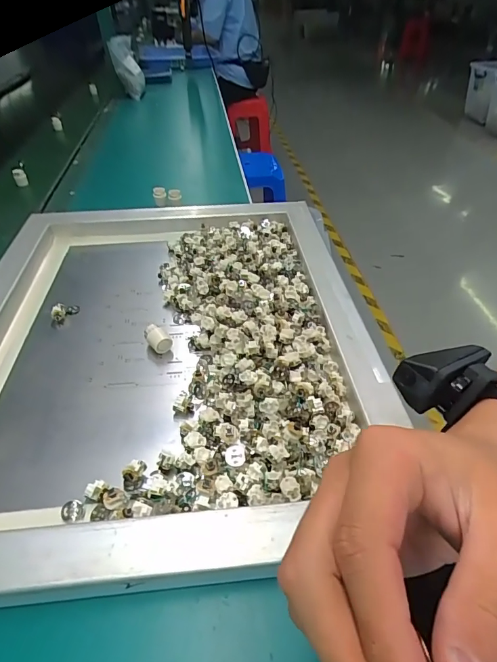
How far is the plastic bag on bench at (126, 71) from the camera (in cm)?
130.2
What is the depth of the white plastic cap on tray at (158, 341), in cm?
42.8
